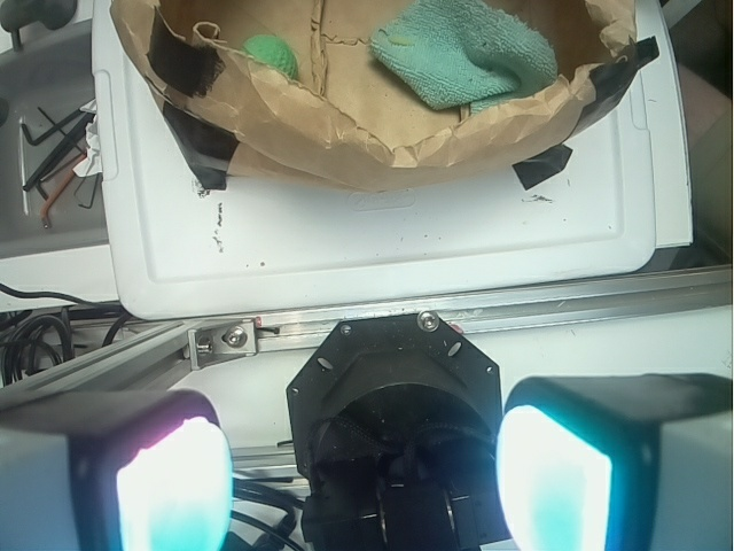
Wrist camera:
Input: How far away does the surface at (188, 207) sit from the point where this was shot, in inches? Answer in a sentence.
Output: The estimated depth of the surface at (188, 207) from the camera is 10.6 inches.
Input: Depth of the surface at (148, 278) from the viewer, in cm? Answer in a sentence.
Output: The surface at (148, 278) appears at a camera distance of 27.2 centimetres.
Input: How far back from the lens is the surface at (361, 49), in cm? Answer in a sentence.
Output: The z-distance from the camera to the surface at (361, 49) is 24.5 centimetres.
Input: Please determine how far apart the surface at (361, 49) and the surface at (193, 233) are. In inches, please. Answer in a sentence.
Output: The real-world distance between the surface at (361, 49) and the surface at (193, 233) is approximately 6.7 inches.
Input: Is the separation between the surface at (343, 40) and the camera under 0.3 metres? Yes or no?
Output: Yes.
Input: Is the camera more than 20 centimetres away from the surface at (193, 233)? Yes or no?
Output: Yes.
